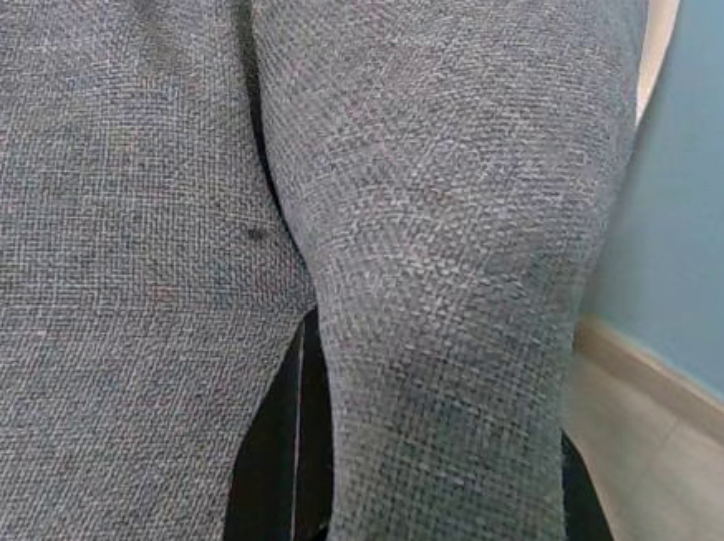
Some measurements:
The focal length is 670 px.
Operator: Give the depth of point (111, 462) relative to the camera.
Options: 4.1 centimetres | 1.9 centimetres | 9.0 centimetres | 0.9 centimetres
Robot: 9.0 centimetres
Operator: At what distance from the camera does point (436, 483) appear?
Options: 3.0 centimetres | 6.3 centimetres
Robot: 6.3 centimetres
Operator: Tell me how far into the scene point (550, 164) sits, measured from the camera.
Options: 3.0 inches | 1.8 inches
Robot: 3.0 inches
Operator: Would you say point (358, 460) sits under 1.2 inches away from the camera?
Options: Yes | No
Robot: No
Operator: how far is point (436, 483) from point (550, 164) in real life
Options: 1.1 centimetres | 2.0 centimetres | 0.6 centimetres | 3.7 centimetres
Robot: 3.7 centimetres
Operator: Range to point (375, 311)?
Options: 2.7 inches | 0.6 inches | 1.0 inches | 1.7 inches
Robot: 2.7 inches
